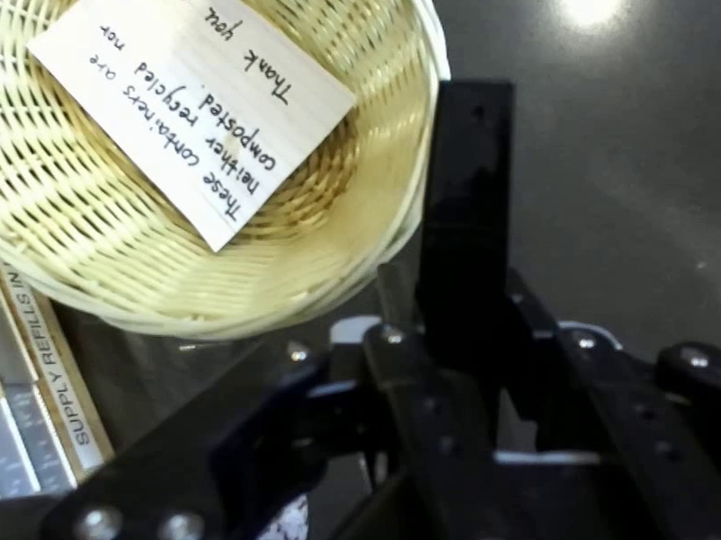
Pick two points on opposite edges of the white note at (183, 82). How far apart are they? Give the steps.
Real size ≈ 7.5 cm
Endpoints: (122, 149), (252, 9)
Size in pixels = √((252 − 122)² + (149 − 9)²) = 191 px
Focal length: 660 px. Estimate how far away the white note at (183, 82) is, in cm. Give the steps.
Depth = focal length × real size / size in pixels = 660 × 7.5 / 191 = 25.9 cm
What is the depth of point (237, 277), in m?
0.223
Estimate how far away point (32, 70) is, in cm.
27.8
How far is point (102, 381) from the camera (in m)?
0.268
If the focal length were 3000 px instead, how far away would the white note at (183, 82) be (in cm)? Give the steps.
Depth = focal length × real size / size in pixels = 3000 × 7.5 / 191 = 117.8 cm
